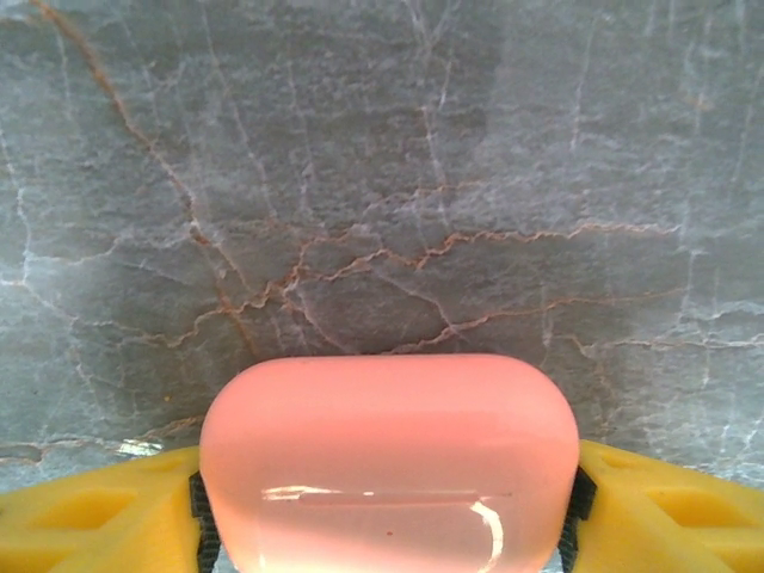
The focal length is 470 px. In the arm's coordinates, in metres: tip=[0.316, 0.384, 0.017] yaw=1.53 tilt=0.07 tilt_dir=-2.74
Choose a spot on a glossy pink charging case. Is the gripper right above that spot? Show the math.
Glossy pink charging case: pixel (388, 467)
Going straight down, the gripper lands at: (388, 458)
Error right in the picture ≈ 0.000 m
Error up in the picture ≈ 0.017 m
Picture right, in the arm's axes = (cos(yaw), sin(yaw)) = (cos(1.53), sin(1.53)) = (0.041, 0.999)
Picture up, in the arm's axes = (-sin(yaw), cos(yaw)) = (-0.999, 0.041)
Move = error right × picture right + error up × picture up = 0.000 × (0.041, 0.999) + 0.017 × (-0.999, 0.041) = (-0.017, 0.001) m
New position = tip + move = (0.316, 0.384) + (-0.017, 0.001) = (0.299, 0.385) m
Length of the move = √((-0.017)² + 0.001²) = 0.017 m
Lined up (within 0.02 m)? 0.017 < 0.02, so yes
